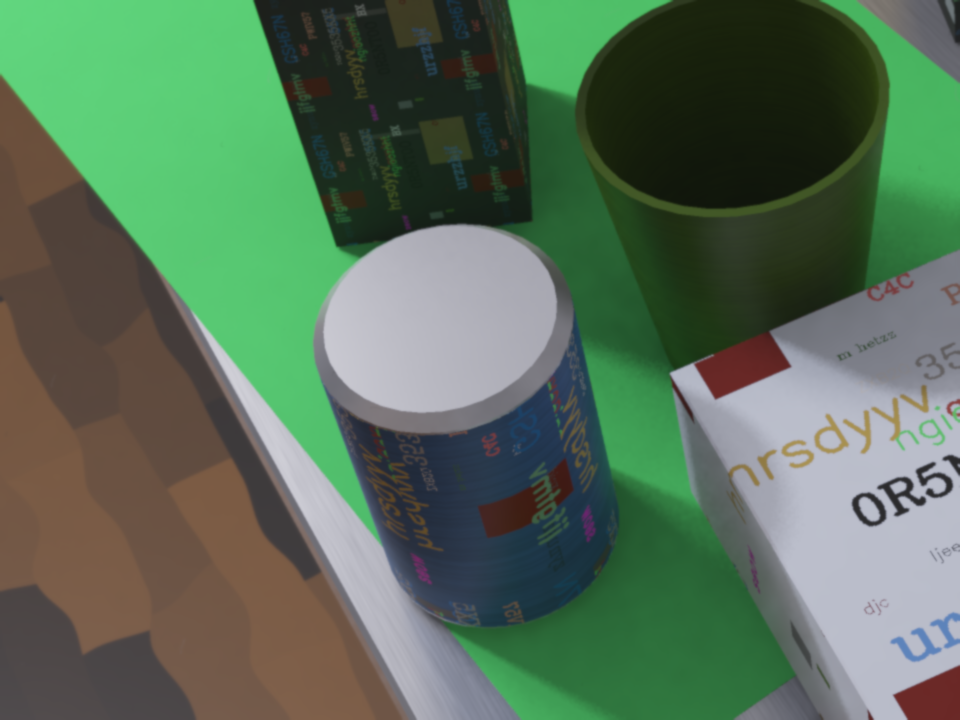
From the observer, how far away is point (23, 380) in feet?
6.37

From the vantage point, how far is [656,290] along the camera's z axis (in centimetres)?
72.8

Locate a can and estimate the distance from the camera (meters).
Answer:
(471,423), 0.646 meters

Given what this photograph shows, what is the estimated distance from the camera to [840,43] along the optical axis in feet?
2.35

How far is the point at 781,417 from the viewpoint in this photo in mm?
683

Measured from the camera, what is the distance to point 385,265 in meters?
0.68

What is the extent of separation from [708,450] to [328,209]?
0.628 ft

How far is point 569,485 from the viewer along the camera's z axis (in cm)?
68.9

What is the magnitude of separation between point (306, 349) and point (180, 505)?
104.6 centimetres

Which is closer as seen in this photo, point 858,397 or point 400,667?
point 858,397

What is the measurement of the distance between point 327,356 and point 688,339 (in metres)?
0.13

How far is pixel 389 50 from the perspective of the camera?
2.500 ft

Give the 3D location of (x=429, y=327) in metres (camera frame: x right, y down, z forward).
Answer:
(-0.014, -0.009, 0.665)

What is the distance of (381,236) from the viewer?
0.83m

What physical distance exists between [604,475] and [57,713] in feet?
3.62

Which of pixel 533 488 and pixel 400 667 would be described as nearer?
pixel 533 488

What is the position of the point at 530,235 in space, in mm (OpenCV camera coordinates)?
(17, -43, 826)
